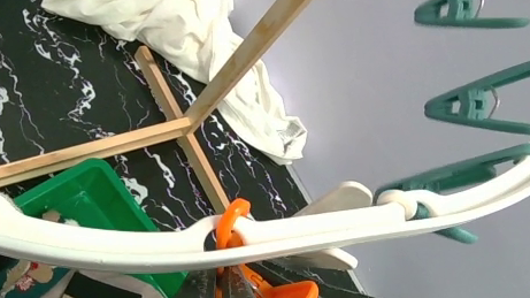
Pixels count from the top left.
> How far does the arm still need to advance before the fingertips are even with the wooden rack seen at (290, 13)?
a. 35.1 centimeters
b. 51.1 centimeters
a. 35.1 centimeters
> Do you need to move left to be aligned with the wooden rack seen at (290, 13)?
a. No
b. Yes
a. No
